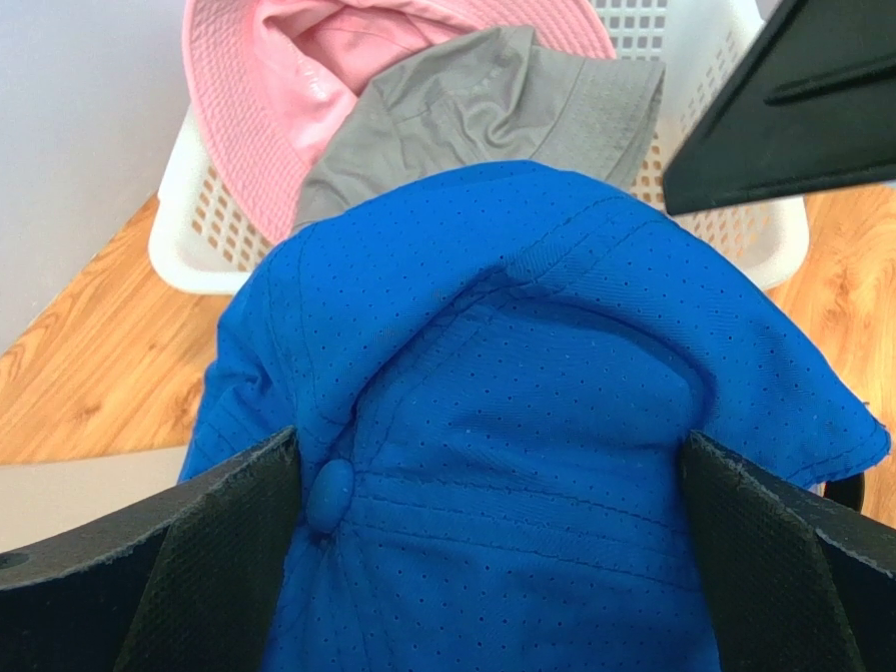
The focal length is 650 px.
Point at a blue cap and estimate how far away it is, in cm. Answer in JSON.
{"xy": [493, 333], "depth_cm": 13.6}
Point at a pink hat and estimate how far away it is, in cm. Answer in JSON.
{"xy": [283, 56], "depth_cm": 42.0}
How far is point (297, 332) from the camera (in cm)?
13.8
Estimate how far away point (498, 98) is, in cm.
44.6
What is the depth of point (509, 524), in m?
0.129
